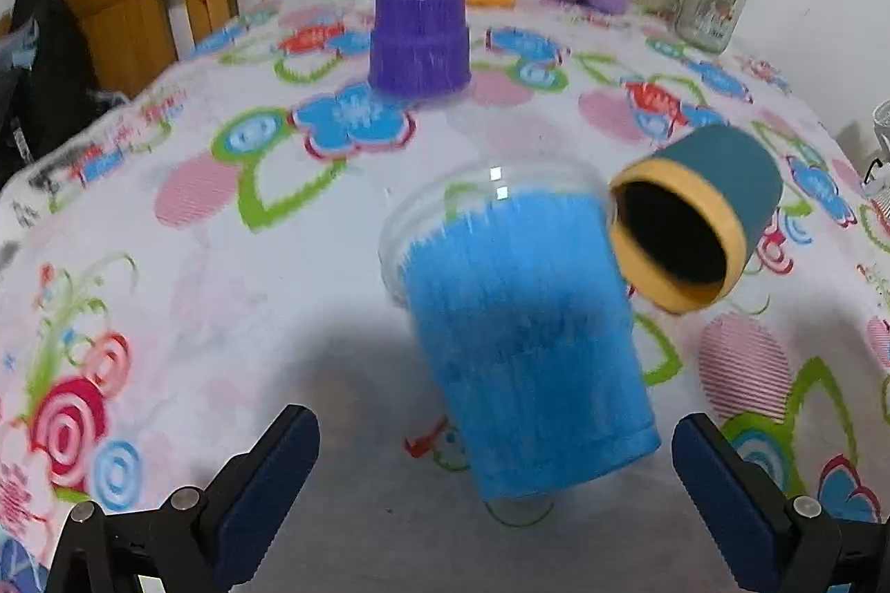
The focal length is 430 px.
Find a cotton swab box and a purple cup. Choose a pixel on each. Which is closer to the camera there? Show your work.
Cotton swab box: at (498, 259), depth ≈ 10.6 cm
Purple cup: at (421, 34), depth ≈ 20.9 cm
Depths: 10.6 < 20.9
Answer: cotton swab box
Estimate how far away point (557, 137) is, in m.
0.245
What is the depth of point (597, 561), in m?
0.116
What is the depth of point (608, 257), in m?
0.115
